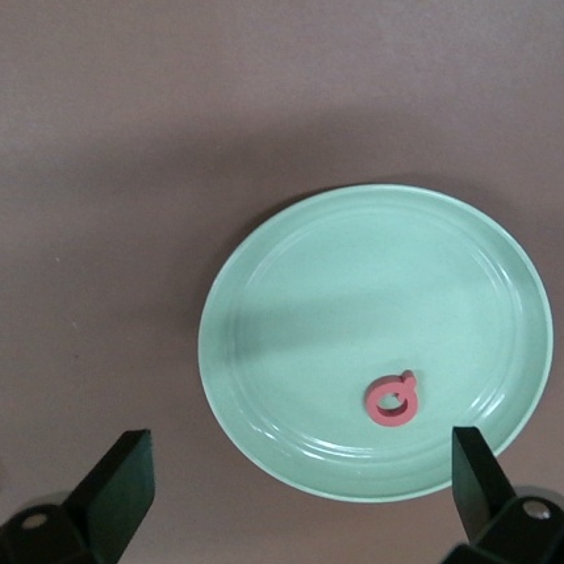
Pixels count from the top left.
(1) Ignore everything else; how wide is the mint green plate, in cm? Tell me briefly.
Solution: 20.0 cm
